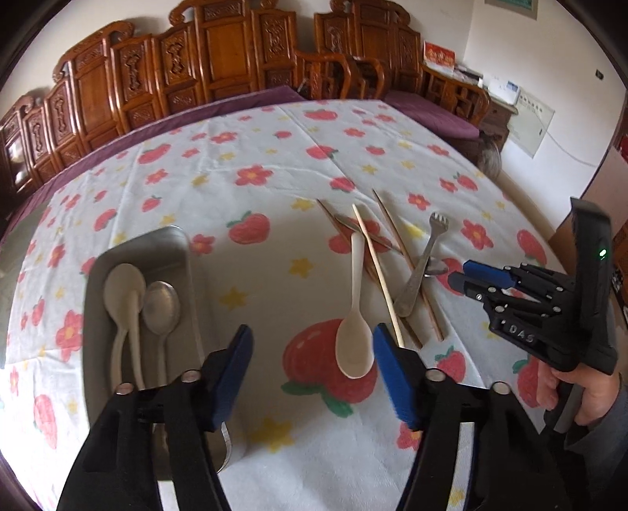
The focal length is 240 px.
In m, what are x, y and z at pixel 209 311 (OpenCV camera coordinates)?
(-0.093, 0.039, 0.198)

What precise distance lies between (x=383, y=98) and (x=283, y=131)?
50.4 centimetres

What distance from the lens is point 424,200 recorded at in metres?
0.32

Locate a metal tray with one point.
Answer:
(185, 252)

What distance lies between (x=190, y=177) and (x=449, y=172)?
0.45 m

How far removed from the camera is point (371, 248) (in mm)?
250

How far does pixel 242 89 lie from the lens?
89.6 cm

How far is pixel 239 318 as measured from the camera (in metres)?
0.21

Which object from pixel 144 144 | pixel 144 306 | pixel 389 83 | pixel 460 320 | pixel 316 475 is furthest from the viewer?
pixel 389 83

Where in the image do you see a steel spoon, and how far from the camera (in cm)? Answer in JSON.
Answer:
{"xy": [161, 303], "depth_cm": 18.7}

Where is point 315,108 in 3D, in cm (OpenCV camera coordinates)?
(0.4, -39.7, 50.9)

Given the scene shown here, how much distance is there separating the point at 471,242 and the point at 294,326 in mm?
254

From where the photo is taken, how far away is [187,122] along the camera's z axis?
2.381ft

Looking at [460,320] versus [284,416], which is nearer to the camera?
[284,416]

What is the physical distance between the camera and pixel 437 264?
24.3 centimetres

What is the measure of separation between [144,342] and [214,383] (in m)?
0.17

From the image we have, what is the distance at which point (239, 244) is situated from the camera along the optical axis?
25.5 cm

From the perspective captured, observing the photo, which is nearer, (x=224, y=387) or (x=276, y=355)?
(x=224, y=387)

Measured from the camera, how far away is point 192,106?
2.824 feet

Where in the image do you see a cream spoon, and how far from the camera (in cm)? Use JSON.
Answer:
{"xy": [126, 291], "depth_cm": 19.1}
